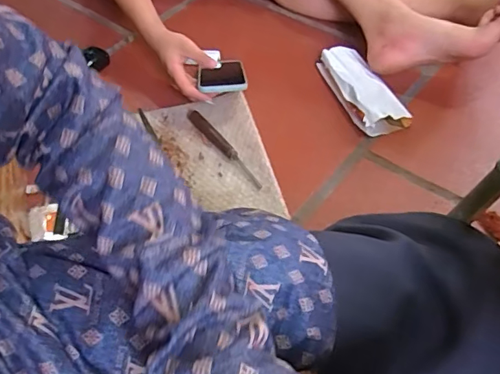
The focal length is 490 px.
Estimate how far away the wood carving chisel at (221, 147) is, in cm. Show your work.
Endpoints: (188, 111), (261, 184)
Actual size ~ 16.3 cm
Size in the image = sqrt((261 - 188)**2 + (184 - 111)**2) = 103 px
Depth = focal length * actual size / size in the image = 490 * 16.3 / 103 = 77.5 cm
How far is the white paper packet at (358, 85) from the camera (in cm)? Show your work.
Endpoints: (323, 49), (394, 131)
Actual size ~ 19.0 cm
Size in the image = sqrt((394 - 323)**2 + (131 - 49)**2) = 108 px
Depth = focal length * actual size / size in the image = 490 * 19.0 / 108 = 86.2 cm
